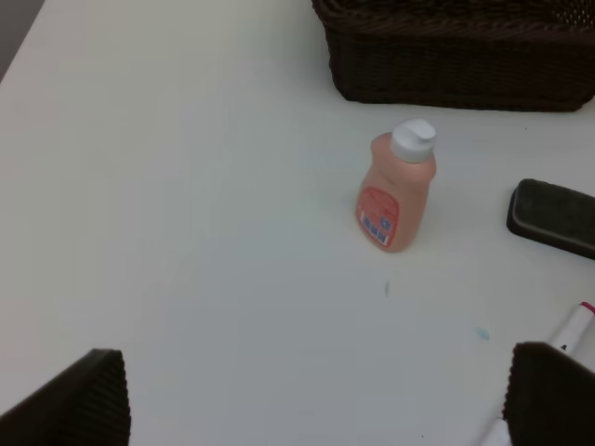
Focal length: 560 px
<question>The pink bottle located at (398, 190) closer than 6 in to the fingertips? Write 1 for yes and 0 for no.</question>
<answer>0</answer>
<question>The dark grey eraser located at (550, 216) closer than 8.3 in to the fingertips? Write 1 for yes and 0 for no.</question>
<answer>0</answer>
